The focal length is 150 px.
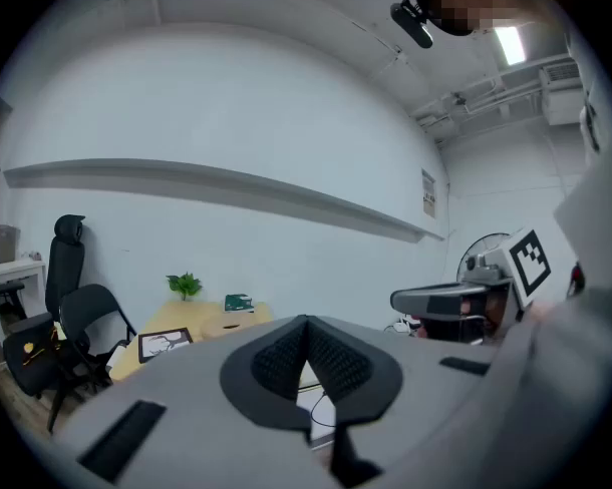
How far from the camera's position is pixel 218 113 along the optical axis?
63.0 centimetres

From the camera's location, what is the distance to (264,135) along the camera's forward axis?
753mm

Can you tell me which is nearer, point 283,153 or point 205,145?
point 205,145

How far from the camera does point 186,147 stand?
22.89 inches

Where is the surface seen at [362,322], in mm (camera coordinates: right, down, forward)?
(552, 764, 1341)

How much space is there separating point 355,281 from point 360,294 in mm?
154

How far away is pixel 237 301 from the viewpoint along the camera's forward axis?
0.775 metres

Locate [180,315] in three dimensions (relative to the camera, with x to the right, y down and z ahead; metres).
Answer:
(-0.628, 0.357, 0.592)

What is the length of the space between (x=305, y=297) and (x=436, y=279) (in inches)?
97.12

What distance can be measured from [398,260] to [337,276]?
859mm

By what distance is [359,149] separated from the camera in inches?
41.71

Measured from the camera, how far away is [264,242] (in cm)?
93.8

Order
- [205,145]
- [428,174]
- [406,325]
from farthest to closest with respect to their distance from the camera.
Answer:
[428,174], [406,325], [205,145]

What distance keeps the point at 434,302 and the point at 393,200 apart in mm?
1384

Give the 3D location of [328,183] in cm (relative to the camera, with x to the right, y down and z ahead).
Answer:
(14.7, -39.6, 93.6)

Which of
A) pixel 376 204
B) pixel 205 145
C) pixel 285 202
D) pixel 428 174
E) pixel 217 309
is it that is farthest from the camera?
pixel 428 174

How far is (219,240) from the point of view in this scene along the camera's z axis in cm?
82.6

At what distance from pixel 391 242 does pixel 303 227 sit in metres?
1.010

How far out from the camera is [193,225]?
75.9 centimetres

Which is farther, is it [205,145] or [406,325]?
[406,325]

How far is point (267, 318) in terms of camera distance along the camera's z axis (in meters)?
0.757

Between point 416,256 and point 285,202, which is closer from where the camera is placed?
point 285,202

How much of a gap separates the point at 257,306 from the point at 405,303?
900 mm
